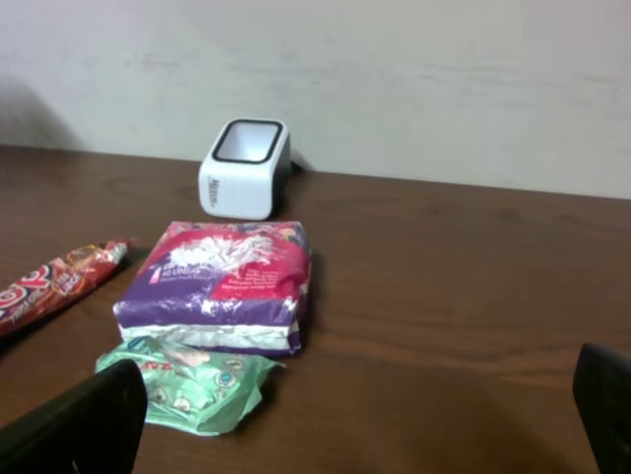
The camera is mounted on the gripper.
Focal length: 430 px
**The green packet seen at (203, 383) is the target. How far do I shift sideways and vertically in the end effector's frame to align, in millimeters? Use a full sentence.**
To line the gripper up with the green packet seen at (203, 383) in its own frame, it should move 88mm to the left and 115mm down.

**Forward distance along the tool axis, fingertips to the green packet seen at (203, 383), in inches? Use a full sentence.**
The approach-axis offset between the TCP and the green packet seen at (203, 383) is 4.8in.

